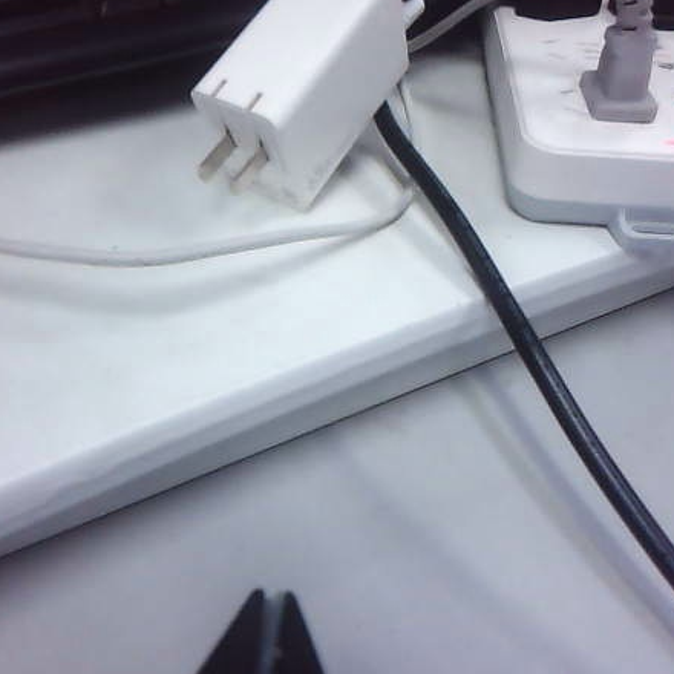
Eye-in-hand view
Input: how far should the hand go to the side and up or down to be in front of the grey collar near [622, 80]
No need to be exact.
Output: 4 inches to the right and 2 inches up
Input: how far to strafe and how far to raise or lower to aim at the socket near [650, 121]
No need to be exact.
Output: 4 inches to the right and 1 inch up
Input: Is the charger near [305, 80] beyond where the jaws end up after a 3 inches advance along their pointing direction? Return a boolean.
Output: true
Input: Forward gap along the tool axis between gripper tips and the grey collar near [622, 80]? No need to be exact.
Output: around 6 inches
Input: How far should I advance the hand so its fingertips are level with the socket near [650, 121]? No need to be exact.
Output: around 6 inches
